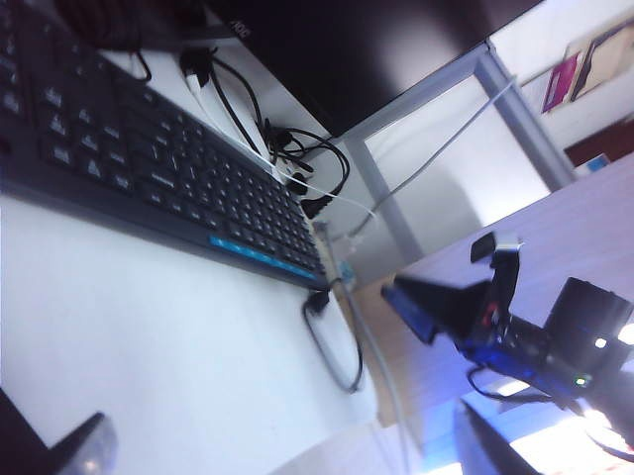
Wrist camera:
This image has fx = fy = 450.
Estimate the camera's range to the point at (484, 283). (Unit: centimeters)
41.1
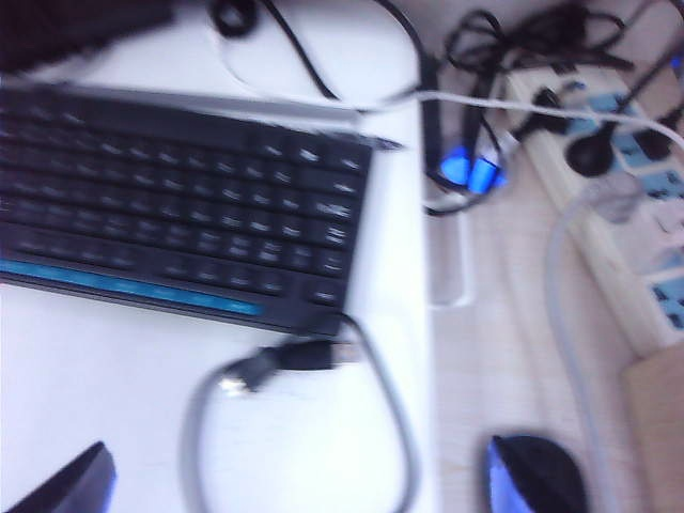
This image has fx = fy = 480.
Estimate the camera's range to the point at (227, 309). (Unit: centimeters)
27.7
